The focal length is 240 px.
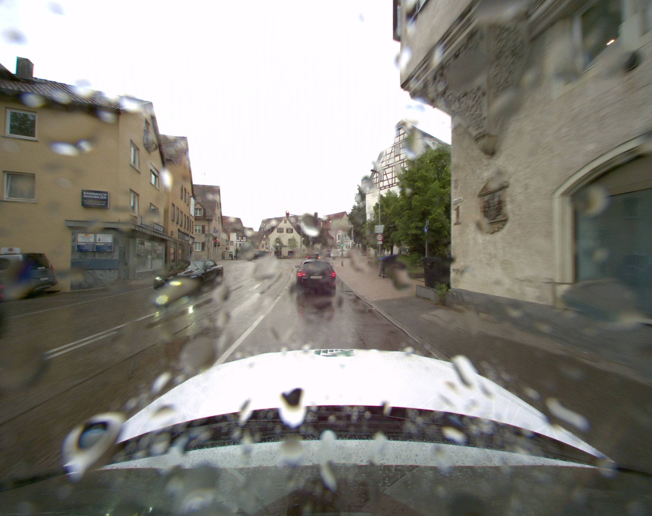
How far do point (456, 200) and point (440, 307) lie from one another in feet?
9.64

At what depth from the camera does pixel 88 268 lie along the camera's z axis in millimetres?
11768

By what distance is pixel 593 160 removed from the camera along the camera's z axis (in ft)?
11.8

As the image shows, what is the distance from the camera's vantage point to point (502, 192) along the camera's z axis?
5134 mm

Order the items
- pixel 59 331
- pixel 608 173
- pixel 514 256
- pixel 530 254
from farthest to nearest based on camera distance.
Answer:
pixel 59 331 > pixel 514 256 > pixel 530 254 > pixel 608 173

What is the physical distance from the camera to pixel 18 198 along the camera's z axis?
442 inches

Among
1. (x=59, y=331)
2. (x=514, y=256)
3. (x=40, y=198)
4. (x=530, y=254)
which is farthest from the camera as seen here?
(x=40, y=198)

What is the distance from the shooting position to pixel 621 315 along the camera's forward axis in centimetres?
327

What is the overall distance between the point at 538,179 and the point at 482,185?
52.9 inches

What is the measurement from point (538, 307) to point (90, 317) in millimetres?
10344

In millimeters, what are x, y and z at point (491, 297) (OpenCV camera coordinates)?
(3580, 909, 5428)

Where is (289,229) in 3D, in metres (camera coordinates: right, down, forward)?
(-12.02, -7.72, 70.87)

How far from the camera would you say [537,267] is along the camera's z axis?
173 inches

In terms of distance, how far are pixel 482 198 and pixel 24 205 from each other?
18.3 meters

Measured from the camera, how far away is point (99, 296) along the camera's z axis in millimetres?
9623

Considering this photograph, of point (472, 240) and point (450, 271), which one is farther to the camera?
point (450, 271)

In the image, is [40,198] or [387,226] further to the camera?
[387,226]

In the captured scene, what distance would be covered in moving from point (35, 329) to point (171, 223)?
21026 mm

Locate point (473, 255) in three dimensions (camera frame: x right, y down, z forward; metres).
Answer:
(3.50, -0.03, 5.99)

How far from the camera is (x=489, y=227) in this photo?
17.8 feet

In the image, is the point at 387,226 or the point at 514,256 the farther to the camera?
the point at 387,226

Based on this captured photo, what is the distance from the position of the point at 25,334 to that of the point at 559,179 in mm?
9104

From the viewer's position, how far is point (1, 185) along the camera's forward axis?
35.5 ft
